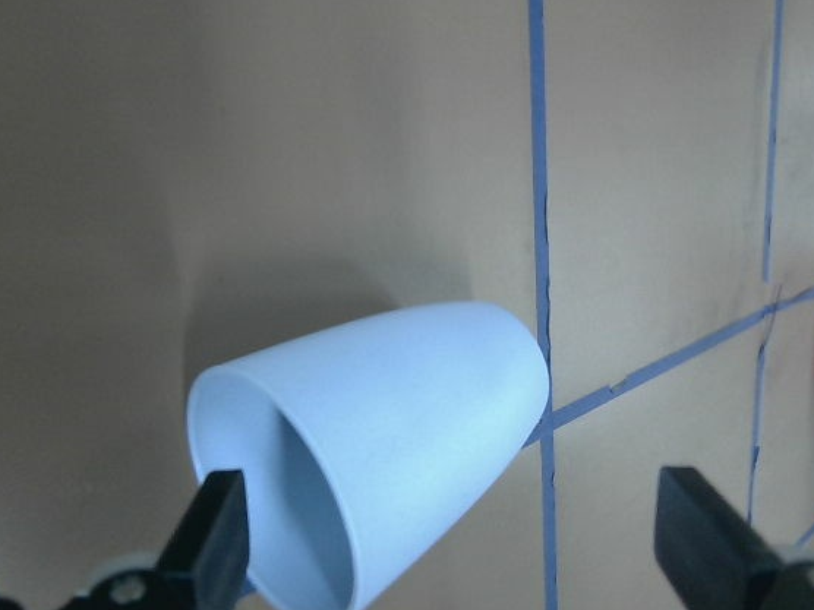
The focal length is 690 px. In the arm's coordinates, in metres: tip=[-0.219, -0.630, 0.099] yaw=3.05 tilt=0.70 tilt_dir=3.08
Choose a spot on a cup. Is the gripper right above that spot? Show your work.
Cup: pixel (368, 429)
Where the gripper would land: (379, 450)
Gap right in the image ≈ 0.000 m
Gap up in the image ≈ 0.005 m
Image right, in the arm's axes = (cos(yaw), sin(yaw)) = (cos(3.05), sin(3.05)) = (-0.996, 0.091)
Image up, in the arm's axes = (-sin(yaw), cos(yaw)) = (-0.091, -0.996)
Move = gap right × image right + gap up × image up = 0.000 × (-0.996, 0.091) + 0.005 × (-0.091, -0.996) = (0.000, -0.005) m
Target = tip + move = (-0.219, -0.630) + (0.000, -0.005) = (-0.219, -0.635) m
Length of the move = √(0.000² + (-0.005)²) = 0.005 m
Lined up (within 0.02 m)? 0.005 < 0.02, so yes
